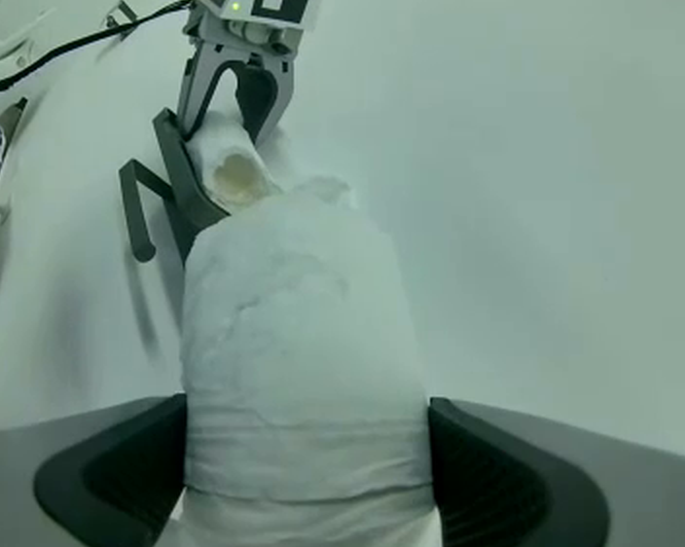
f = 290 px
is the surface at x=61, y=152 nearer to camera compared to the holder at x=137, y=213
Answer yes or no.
no

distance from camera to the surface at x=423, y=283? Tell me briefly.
Looks like 23.2 cm.

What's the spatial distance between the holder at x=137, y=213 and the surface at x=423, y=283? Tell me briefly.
Best guess: 26.2 cm.

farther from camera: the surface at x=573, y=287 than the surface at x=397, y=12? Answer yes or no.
no

